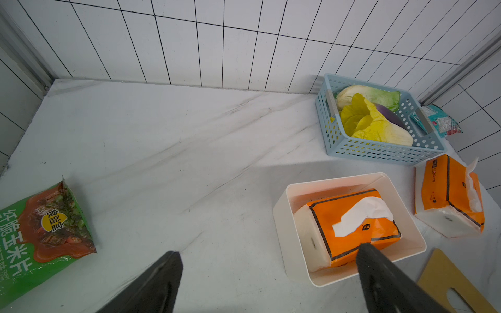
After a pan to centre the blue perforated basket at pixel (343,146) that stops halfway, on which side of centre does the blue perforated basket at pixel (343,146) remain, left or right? right
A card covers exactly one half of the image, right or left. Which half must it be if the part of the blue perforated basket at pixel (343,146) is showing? left
